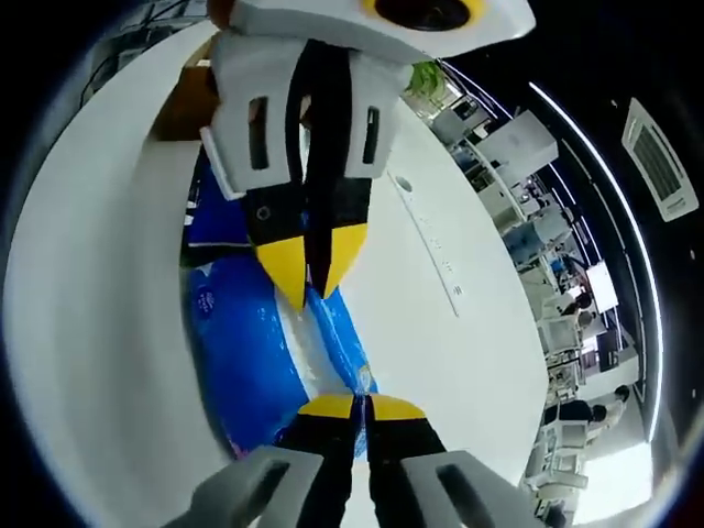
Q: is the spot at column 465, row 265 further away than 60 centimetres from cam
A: nope
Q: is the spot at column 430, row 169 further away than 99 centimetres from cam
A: nope
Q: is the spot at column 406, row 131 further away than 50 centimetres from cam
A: yep
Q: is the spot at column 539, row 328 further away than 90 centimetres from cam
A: yep
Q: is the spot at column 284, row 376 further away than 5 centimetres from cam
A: yep
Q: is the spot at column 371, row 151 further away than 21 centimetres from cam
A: nope
